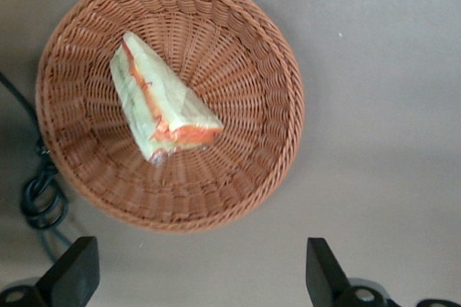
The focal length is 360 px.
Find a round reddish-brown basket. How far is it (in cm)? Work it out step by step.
Pixel: (247, 43)
Opposite edges: (36, 101), (304, 101)
Apparent size = 304 - 36 = 268 px
Physical size: about 29.1 cm
Distance from the camera = focal length * physical size / apparent size = 360 * 29.1 / 268 = 39.1 cm
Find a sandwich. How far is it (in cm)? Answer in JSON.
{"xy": [160, 102], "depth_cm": 32.9}
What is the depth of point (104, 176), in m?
0.435
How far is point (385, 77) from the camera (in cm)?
42.4
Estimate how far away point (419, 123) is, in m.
0.440
